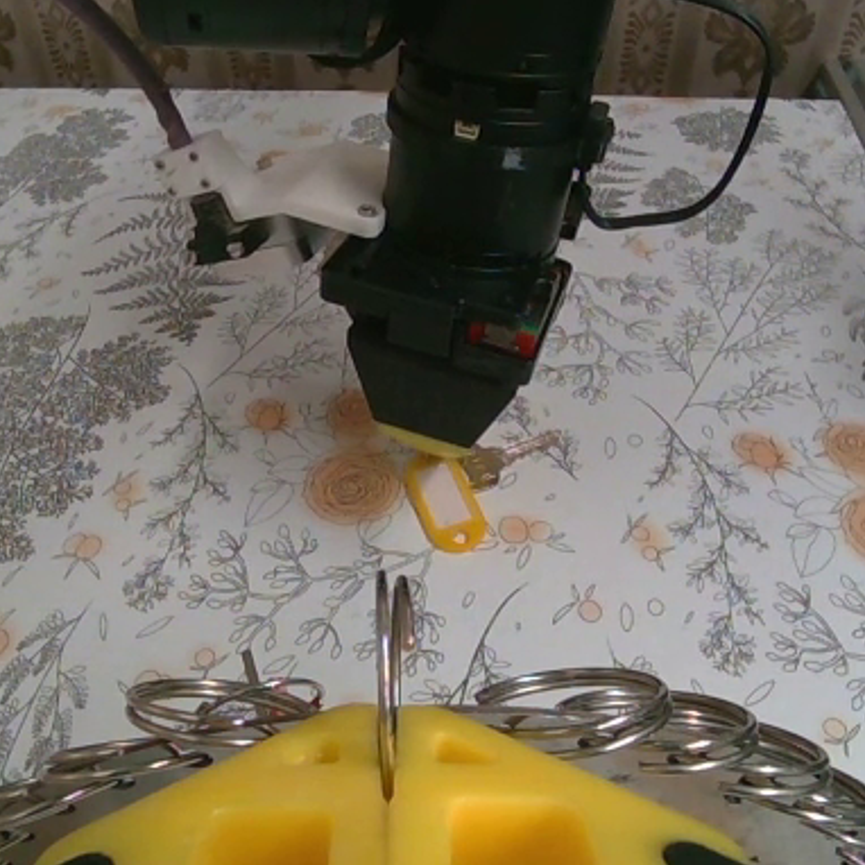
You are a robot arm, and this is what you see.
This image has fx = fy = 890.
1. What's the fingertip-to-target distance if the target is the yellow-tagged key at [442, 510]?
24.4cm.
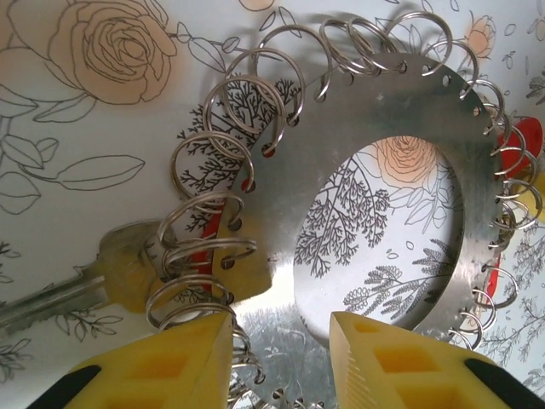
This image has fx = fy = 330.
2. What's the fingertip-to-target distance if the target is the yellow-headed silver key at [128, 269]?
4.6cm.
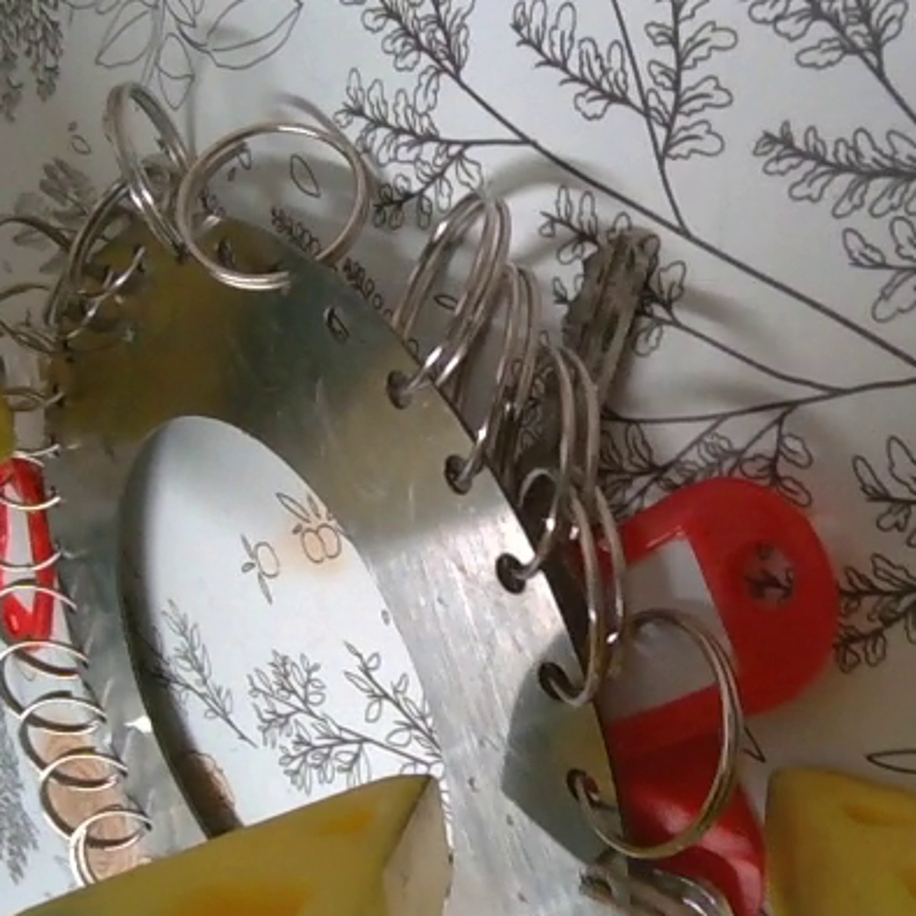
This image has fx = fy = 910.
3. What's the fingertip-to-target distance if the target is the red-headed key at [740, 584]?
2.9cm.
